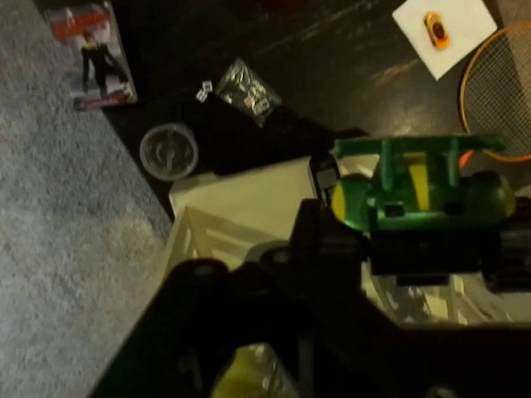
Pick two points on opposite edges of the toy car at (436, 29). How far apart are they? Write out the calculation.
True size ≈ 7.9 cm
Opposite edges: (430, 12), (443, 48)
Apparent size = √((443 − 430)² + (48 − 12)²) = 38 px
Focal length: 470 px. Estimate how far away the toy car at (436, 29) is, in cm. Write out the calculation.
Distance = focal length × true size / apparent size = 470 × 7.9 / 38 = 97.7 cm
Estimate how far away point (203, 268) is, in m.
0.114
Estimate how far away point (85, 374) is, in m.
1.481
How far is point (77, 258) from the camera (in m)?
1.381
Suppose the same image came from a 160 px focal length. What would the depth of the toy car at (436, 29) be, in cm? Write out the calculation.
Distance = focal length × true size / apparent size = 160 × 7.9 / 38 = 33.3 cm
